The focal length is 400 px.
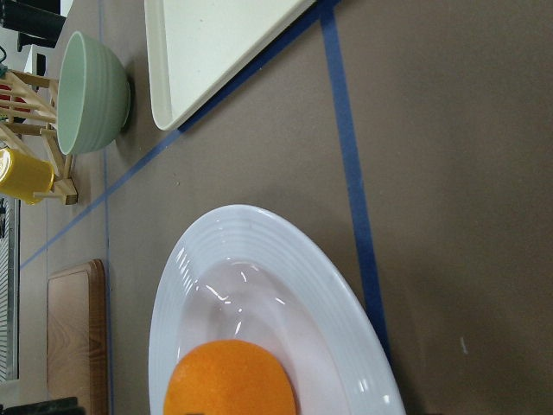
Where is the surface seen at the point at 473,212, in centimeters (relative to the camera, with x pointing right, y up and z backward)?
(7.5, -0.2, -15.2)

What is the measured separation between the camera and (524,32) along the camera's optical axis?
0.141 m

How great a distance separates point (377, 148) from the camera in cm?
18.8

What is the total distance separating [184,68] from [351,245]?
9.13 inches

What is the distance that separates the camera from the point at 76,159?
0.642 m

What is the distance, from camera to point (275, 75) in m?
0.250

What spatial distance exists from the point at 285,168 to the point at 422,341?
4.77 inches

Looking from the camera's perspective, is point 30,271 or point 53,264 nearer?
point 53,264

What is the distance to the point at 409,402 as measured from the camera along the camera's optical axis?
0.170 metres

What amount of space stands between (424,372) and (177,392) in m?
0.127

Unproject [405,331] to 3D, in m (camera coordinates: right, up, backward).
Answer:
(0.056, -0.054, -0.173)

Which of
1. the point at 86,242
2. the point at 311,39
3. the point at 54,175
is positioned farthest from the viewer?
the point at 54,175

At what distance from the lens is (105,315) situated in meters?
0.498

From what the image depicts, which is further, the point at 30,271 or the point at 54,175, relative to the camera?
the point at 30,271

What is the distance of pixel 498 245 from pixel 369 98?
0.089 meters

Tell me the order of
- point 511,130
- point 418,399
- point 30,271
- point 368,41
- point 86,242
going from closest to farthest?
point 511,130, point 418,399, point 368,41, point 86,242, point 30,271

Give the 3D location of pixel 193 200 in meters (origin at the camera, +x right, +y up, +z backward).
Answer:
(-0.069, 0.005, -0.329)

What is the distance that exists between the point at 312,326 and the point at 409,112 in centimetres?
11.2

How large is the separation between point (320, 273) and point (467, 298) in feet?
0.188

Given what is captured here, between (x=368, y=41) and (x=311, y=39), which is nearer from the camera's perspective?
(x=368, y=41)

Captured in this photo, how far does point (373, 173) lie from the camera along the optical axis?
189 mm

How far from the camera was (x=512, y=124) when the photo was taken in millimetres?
143

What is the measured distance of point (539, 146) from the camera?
13.6 cm
